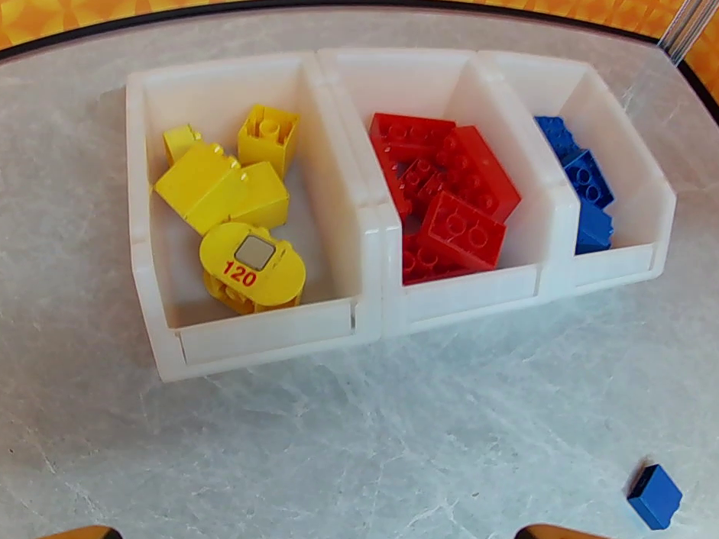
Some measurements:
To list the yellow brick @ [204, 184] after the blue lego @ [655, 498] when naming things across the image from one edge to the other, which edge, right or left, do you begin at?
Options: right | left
right
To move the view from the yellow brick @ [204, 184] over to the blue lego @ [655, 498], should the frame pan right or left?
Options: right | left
right
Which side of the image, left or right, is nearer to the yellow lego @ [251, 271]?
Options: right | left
left
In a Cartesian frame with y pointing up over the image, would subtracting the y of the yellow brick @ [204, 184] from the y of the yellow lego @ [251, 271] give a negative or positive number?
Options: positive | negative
negative
